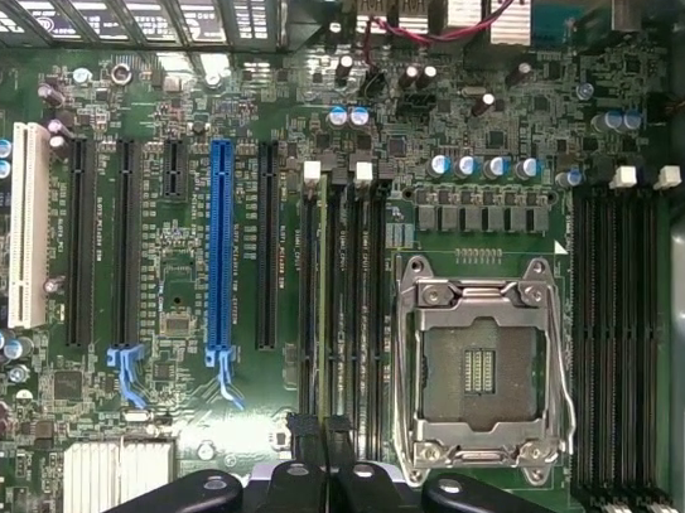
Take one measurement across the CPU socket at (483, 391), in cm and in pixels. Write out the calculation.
True size ≈ 8.3 cm
Opposite edges: (483, 279), (483, 465)
Size in the image = 465 - 279 = 186 px
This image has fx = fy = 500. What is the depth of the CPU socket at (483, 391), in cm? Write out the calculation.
Distance = focal length × true size / size in the image = 500 × 8.3 / 186 = 22.3 cm
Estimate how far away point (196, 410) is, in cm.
22.1
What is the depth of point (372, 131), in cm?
22.7
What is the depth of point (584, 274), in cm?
22.4
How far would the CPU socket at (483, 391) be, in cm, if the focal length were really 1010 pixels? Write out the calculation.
Distance = focal length × true size / size in the image = 1010 × 8.3 / 186 = 45.1 cm
